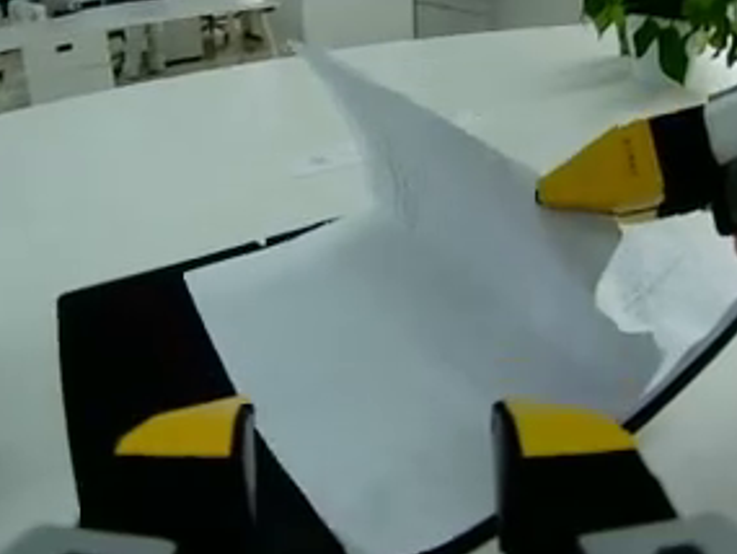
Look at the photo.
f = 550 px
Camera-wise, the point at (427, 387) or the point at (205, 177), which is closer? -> the point at (427, 387)
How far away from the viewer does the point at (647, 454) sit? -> 265 mm
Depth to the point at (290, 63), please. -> 1064 mm
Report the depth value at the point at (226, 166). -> 613 mm
